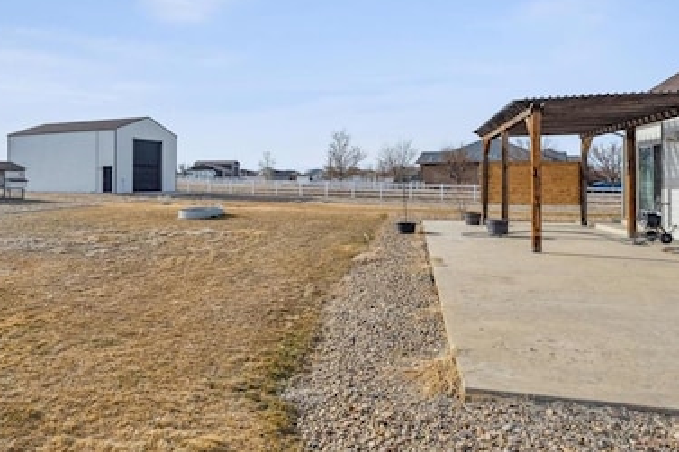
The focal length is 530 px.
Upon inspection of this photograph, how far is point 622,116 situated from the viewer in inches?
447

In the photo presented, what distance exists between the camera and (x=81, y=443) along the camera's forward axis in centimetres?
286

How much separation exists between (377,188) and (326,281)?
25.0 meters

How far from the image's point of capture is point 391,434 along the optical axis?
10.6 feet

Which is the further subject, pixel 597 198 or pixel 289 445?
pixel 597 198

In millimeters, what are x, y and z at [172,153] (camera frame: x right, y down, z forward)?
(-12649, -5399, 37779)

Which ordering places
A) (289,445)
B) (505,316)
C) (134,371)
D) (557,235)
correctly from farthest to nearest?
(557,235) > (505,316) > (134,371) > (289,445)

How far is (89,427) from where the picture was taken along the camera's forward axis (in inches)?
120

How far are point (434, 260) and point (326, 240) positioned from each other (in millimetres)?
3613

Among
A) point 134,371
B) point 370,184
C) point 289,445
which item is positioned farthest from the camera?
point 370,184

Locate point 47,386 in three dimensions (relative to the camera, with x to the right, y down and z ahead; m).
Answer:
(-2.06, 1.13, 3.58)

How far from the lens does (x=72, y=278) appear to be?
23.5ft

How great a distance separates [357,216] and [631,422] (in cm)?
1476

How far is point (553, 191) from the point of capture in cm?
2386

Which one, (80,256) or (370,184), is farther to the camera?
(370,184)

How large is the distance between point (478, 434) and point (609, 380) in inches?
47.9

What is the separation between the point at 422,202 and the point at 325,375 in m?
22.9

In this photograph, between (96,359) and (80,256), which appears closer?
(96,359)

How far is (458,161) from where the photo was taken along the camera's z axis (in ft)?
127

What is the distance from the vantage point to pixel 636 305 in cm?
604

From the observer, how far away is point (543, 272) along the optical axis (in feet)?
25.5

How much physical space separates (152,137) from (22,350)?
34.4 meters

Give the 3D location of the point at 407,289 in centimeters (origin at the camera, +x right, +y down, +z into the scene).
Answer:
(81, 76, 699)
